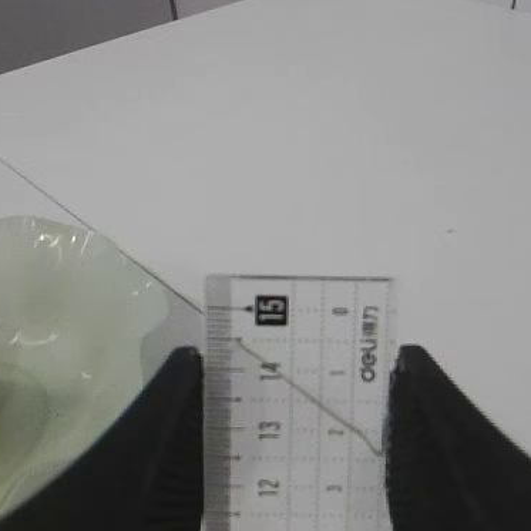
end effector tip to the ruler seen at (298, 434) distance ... 0.4 inches
